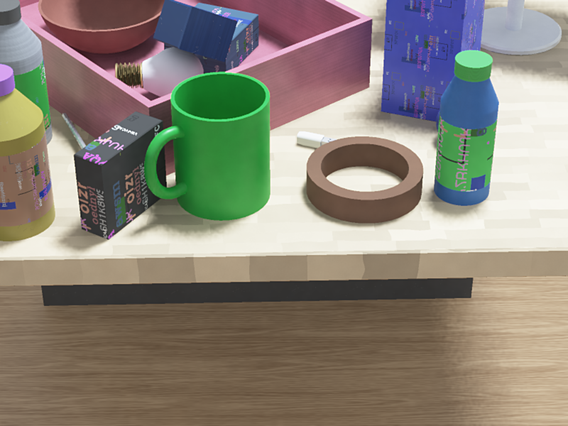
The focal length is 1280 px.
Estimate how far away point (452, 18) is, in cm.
114.3
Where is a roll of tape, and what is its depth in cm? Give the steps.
Position in the image: (361, 201)
Opposite edges: (306, 179), (422, 179)
Span in the image = 422 - 306 = 116 px
Physical span: about 9.9 cm
Distance = focal length * physical span / span in the image = 1280 * 9.9 / 116 = 109.2 cm
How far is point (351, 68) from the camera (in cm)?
123.2
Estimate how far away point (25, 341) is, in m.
2.110
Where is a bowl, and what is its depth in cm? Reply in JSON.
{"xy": [101, 20], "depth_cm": 136.5}
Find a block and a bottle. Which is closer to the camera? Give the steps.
Block: pixel (194, 30), depth: about 117.5 cm
Bottle: pixel (466, 132), depth: about 105.2 cm
Depths: 105.2 < 117.5
Closer to the camera: bottle
